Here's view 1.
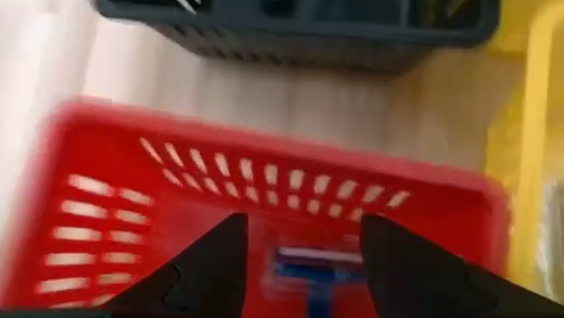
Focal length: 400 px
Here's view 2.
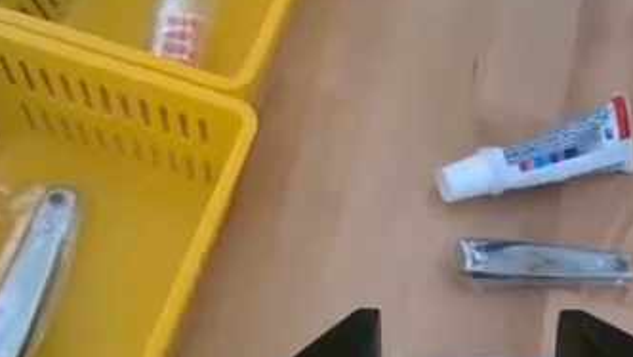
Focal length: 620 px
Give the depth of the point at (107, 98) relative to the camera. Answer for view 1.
16.7 cm
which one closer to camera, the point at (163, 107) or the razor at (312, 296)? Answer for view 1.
the razor at (312, 296)
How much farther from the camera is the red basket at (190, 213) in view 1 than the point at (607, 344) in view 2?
6.9 cm
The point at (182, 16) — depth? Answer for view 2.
26.3 cm
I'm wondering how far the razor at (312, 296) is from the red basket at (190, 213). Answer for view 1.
5.4 cm
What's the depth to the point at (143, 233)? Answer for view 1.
14.1 cm
